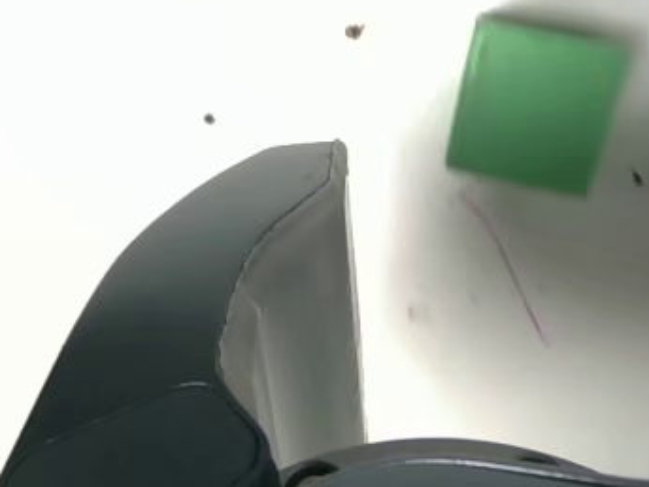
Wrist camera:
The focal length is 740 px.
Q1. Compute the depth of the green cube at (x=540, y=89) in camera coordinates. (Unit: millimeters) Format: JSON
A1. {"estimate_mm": 188}

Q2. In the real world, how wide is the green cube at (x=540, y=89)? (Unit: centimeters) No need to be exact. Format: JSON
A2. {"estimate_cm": 4}

